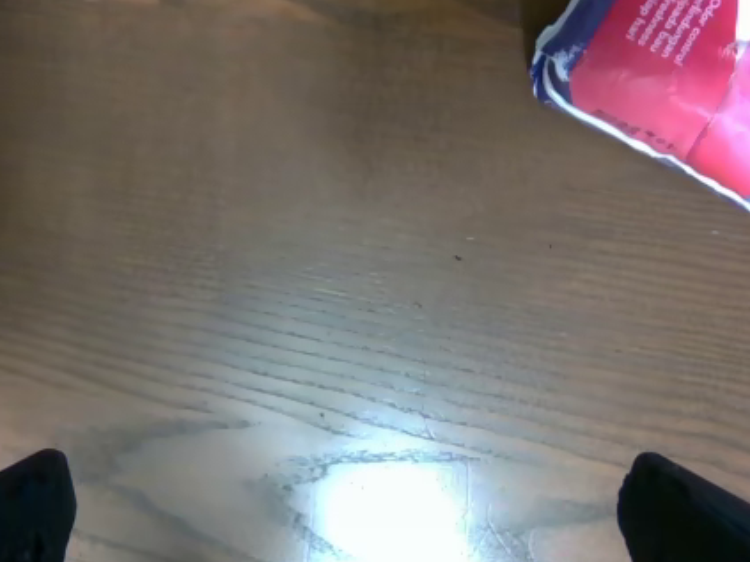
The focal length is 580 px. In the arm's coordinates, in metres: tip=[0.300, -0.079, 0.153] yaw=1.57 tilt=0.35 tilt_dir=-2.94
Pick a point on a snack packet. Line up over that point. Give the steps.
Snack packet: pixel (726, 61)
Spot straight below the gripper: (367, 315)
Error right in the picture: about 0.112 m
Error up in the picture: about 0.093 m
Picture right, in the arm's axes = (cos(yaw), sin(yaw)) = (cos(1.57), sin(1.57)) = (0.001, 1.000)
Picture up, in the arm's axes = (-sin(yaw), cos(yaw)) = (-1.000, 0.001)
Move = error right * picture right + error up * picture up = 0.112 * (0.001, 1.000) + 0.093 * (-1.000, 0.001) = (-0.093, 0.112) m
Target = tip + move = (0.300, -0.079) + (-0.093, 0.112) = (0.207, 0.033) m
Length of the move = sqrt((-0.093)^2 + 0.112^2) = 0.146 m
Lined up already (within 0.02 m)? 0.146 >= 0.02, so no
